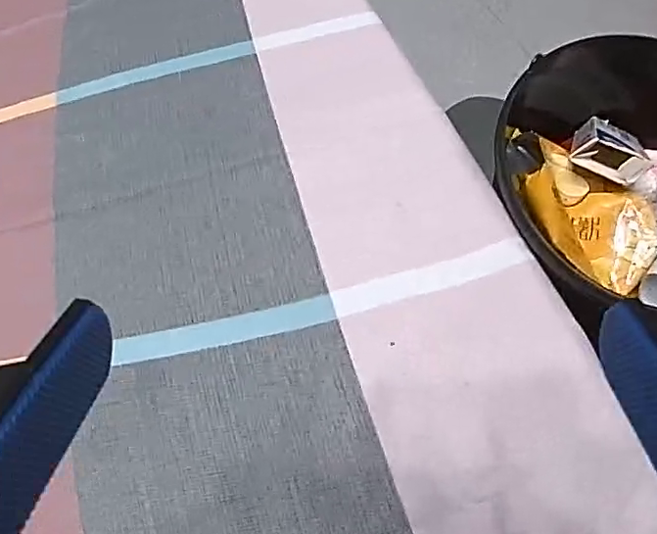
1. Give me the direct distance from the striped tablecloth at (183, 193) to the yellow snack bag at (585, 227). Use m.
Measured point to point, the striped tablecloth at (183, 193) and the yellow snack bag at (585, 227) are 0.244m apart.
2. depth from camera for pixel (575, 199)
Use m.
In camera coordinates, pixel (575, 199) has a depth of 0.348m.
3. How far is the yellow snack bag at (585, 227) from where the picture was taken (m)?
The depth at the yellow snack bag at (585, 227) is 0.342m.
